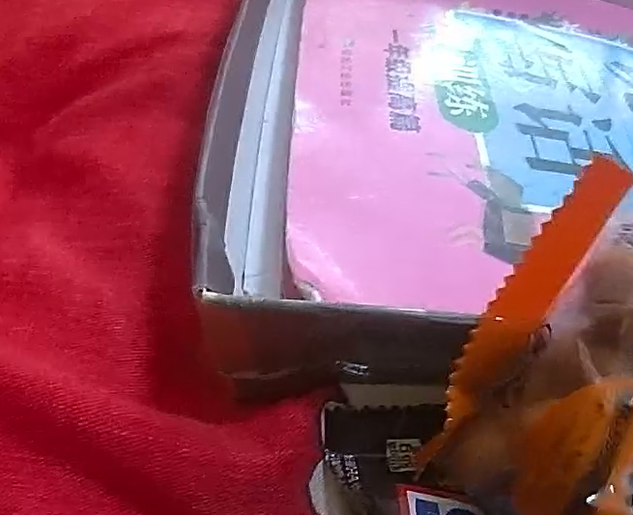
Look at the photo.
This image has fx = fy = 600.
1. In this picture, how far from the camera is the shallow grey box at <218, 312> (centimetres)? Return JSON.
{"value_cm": 10.4}
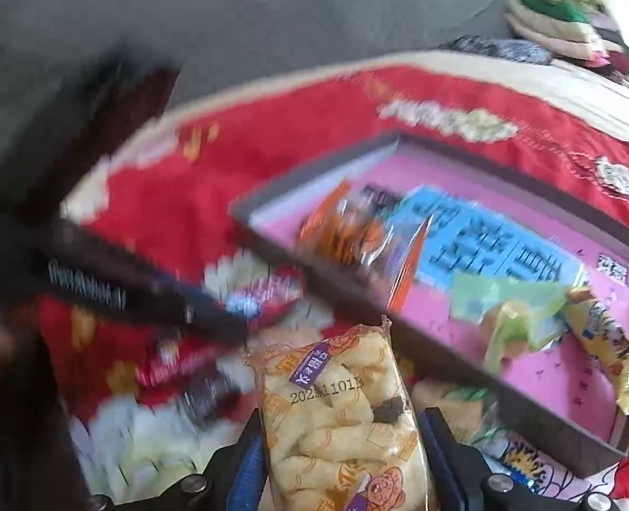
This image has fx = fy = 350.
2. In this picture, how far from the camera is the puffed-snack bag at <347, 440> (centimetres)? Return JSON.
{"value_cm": 8.5}
